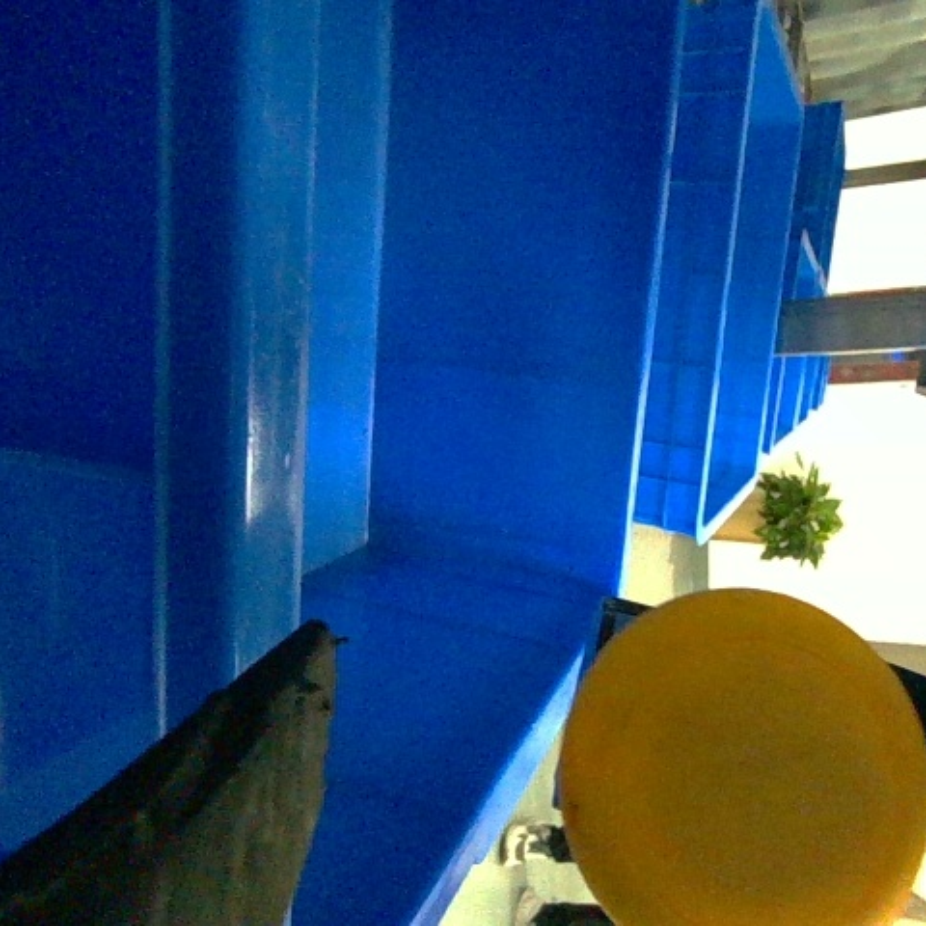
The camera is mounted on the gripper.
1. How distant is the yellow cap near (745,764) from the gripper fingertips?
2.2 cm.
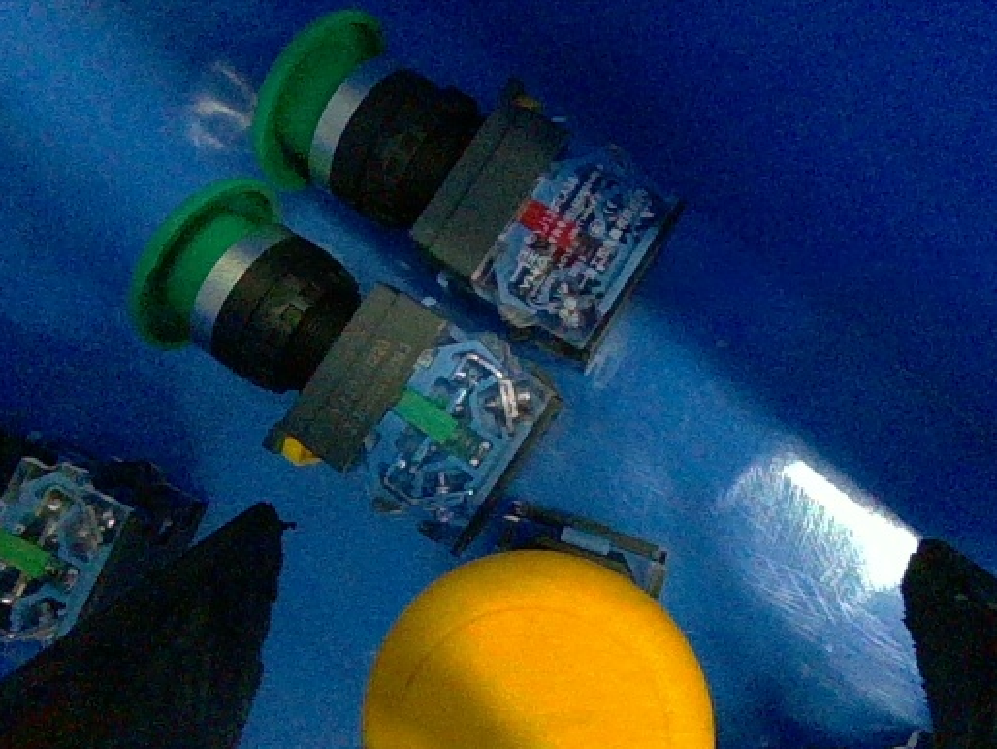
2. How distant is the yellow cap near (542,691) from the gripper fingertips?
2.6 cm.
